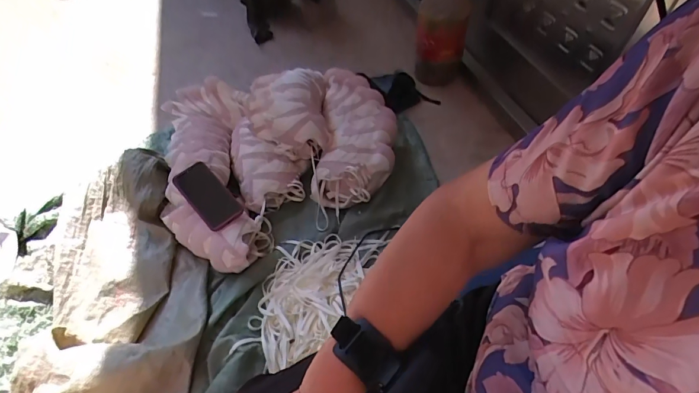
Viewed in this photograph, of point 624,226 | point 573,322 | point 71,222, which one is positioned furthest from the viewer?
point 71,222

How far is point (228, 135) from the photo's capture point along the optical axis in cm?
106.5

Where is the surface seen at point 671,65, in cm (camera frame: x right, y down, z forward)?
(16.0, -6.5, 19.3)

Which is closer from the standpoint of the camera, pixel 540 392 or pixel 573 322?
pixel 573 322

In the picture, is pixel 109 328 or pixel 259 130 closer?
pixel 109 328

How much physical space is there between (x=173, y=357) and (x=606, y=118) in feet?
2.40

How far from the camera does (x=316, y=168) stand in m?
0.99

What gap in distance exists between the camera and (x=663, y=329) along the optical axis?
201 mm

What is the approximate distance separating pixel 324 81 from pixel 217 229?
541 mm

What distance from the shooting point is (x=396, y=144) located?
1087 mm

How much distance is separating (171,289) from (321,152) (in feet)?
1.56

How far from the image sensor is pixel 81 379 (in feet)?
2.10

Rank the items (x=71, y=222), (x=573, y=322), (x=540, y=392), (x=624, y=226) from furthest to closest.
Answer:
(x=71, y=222), (x=540, y=392), (x=573, y=322), (x=624, y=226)

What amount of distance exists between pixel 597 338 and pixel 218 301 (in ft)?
2.46

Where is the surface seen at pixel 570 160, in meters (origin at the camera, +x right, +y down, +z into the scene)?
(0.136, -0.022, 0.240)

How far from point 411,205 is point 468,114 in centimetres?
45.6

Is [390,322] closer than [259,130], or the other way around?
[390,322]

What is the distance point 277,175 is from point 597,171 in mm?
800

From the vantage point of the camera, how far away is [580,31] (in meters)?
0.89

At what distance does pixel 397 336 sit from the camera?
0.32 m

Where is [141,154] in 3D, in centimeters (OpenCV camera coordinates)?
(-50.6, -10.3, 94.1)

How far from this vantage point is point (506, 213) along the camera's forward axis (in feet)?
0.93

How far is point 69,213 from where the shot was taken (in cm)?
91.5
